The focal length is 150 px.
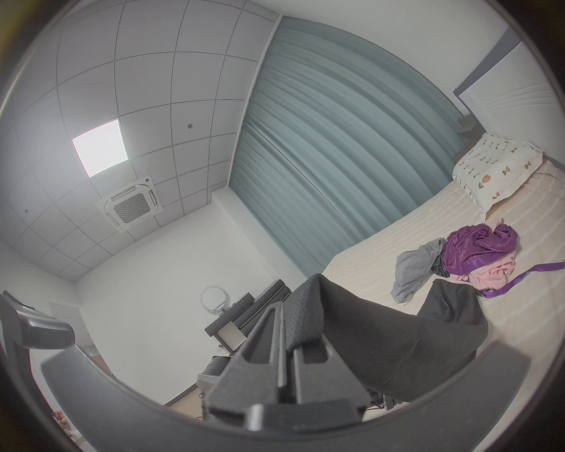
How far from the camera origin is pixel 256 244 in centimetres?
304.7

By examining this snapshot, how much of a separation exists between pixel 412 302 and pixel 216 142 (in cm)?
290.9

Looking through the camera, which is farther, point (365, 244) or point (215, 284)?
point (215, 284)

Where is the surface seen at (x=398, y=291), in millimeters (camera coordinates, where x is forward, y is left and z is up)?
(481, -460, -254)

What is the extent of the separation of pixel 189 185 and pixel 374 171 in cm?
292.9

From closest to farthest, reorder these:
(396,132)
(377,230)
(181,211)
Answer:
(396,132) < (377,230) < (181,211)

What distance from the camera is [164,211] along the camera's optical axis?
98.76 inches

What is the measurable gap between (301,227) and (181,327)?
279.3 centimetres

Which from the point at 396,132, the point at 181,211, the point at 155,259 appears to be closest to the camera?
the point at 396,132

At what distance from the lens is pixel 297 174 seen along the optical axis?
6.733 ft

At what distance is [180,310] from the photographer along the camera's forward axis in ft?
7.361

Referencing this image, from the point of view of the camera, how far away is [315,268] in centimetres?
278.6

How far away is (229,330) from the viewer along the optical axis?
2.312 m

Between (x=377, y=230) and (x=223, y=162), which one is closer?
(x=377, y=230)

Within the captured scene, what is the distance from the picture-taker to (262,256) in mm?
2984

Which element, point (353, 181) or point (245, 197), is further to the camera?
point (245, 197)

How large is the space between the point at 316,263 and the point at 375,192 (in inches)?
65.40

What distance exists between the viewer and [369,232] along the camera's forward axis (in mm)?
1727

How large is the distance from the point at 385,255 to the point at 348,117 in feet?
4.444

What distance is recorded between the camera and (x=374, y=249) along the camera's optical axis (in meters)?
1.104

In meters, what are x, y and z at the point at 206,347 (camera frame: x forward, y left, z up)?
(2.093, 1.344, -2.155)

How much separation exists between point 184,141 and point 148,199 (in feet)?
3.760

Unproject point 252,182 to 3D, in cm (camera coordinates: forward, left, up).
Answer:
(280.0, 55.5, 82.2)
